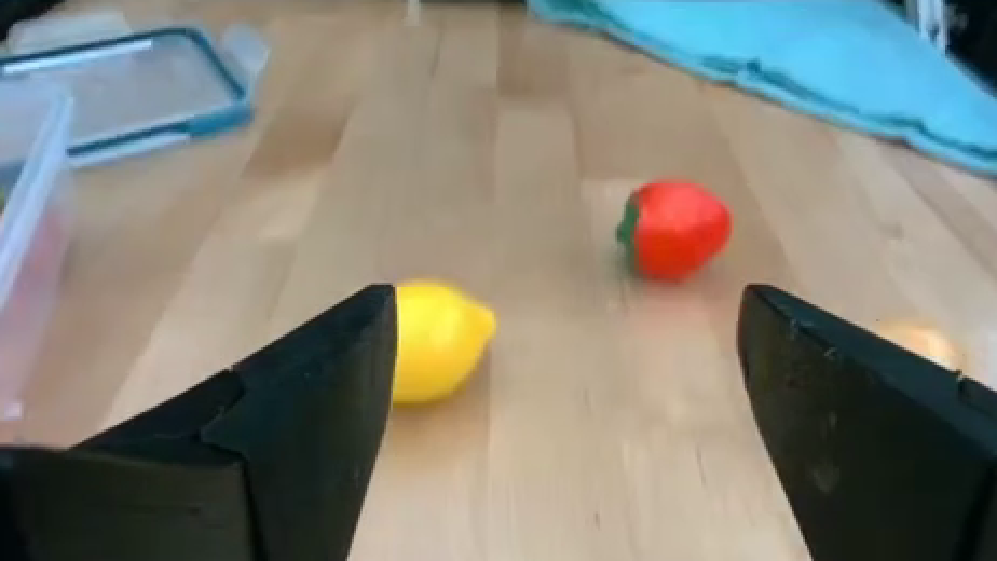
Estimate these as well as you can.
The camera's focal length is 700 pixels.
The yellow lemon at pixel x=445, y=322 is the target. How far do I shift sideways and vertically to align? Reply in plain English.
Answer: Depth aside, aligning with the yellow lemon at pixel x=445, y=322 needs a move of 3.1 centimeters to the left and 6.9 centimeters down.
How far does the hand have to reach forward to get level with the yellow lemon at pixel x=445, y=322? Reply in plain English.
Answer: Measured along the approach axis, the fingertips are short of the yellow lemon at pixel x=445, y=322 by 12.0 centimeters.
